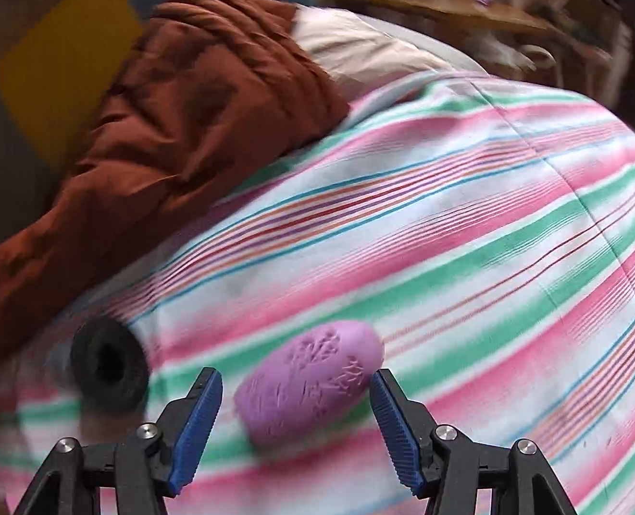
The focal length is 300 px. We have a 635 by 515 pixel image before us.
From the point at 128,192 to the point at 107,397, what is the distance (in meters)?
0.132

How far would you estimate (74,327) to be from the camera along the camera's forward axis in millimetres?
174

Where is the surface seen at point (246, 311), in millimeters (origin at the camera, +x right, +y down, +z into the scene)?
(-39, 30, 158)

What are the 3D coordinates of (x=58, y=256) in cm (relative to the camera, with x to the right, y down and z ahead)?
(-18.0, -0.8, 14.9)

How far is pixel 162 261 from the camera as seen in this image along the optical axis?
0.615ft

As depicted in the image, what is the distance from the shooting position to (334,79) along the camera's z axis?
0.890 ft

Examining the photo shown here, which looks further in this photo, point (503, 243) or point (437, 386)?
point (503, 243)

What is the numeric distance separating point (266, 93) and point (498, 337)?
220mm

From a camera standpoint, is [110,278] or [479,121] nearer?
[110,278]

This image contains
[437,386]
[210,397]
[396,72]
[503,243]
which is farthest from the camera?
[396,72]

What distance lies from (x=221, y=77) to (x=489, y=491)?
31.5 cm

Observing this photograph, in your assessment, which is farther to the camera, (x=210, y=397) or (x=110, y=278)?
(x=110, y=278)

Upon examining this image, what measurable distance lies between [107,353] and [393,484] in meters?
0.163

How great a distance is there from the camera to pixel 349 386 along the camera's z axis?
0.112 metres

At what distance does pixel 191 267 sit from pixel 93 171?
109mm

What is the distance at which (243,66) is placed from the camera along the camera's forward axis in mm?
197

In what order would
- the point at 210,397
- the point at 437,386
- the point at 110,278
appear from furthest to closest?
the point at 110,278 → the point at 437,386 → the point at 210,397

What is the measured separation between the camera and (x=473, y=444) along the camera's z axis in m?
0.063

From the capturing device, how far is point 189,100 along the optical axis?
0.200m

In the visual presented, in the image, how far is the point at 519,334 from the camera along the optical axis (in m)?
0.129

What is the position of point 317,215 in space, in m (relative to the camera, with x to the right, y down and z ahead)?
(0.000, -0.026, 0.180)

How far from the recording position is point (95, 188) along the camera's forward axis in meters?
0.158

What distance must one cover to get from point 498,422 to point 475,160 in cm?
17.5
